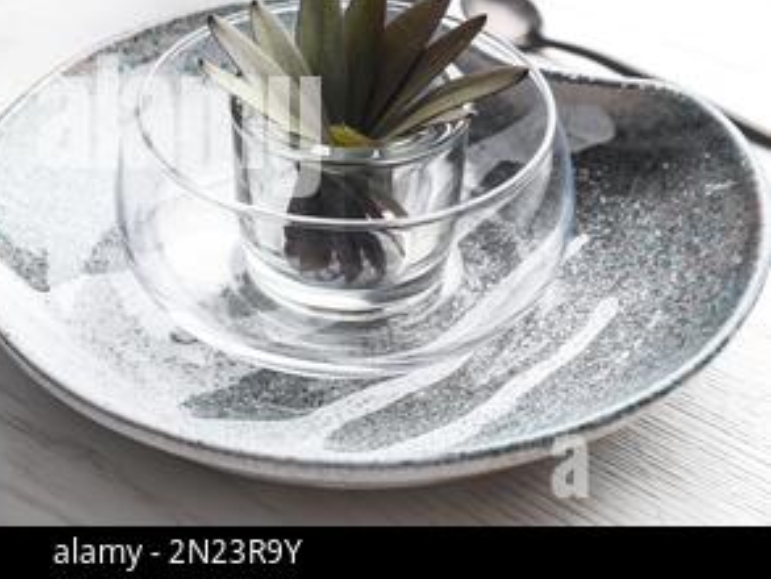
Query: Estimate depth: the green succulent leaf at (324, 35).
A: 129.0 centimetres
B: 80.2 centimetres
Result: B
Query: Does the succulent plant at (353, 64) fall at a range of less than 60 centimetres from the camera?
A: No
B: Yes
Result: A
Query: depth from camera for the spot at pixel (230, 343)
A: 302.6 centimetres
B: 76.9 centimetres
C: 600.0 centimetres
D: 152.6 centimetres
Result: B
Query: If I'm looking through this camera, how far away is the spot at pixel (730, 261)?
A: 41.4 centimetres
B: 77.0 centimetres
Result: B
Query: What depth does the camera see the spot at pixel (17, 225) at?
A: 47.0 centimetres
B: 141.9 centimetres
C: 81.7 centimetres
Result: C
